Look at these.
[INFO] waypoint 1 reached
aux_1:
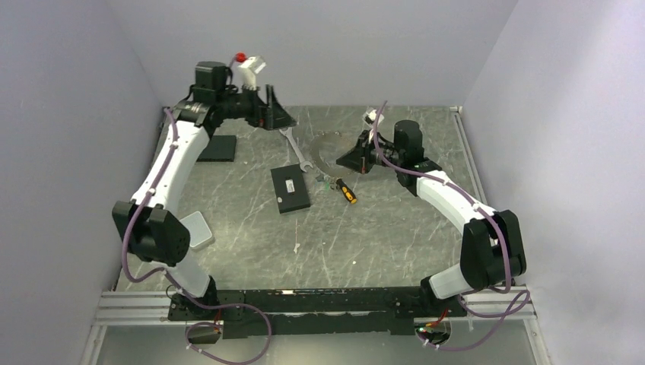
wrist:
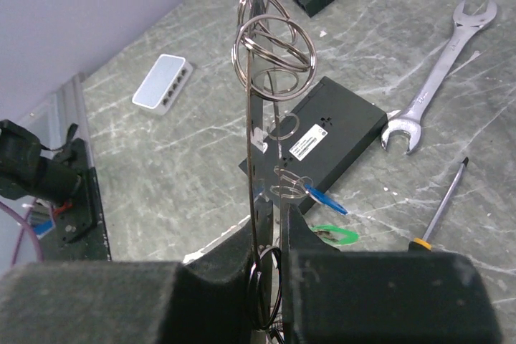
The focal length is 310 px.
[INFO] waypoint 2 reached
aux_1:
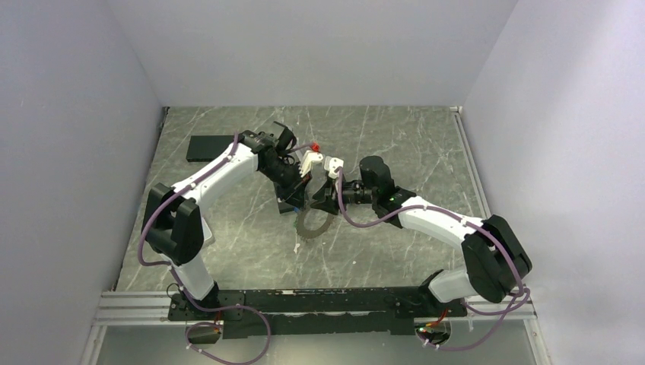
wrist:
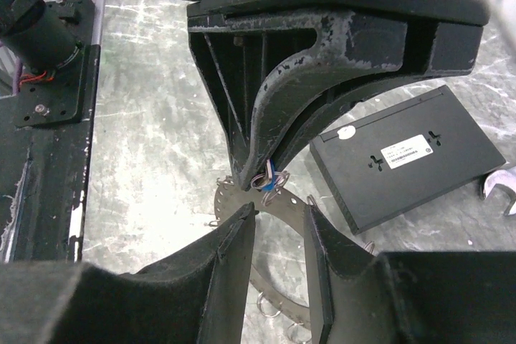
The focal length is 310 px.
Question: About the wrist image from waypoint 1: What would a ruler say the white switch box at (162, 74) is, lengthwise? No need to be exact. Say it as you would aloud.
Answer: Eleven centimetres

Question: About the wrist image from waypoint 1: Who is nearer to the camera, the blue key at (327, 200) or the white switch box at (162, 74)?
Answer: The blue key

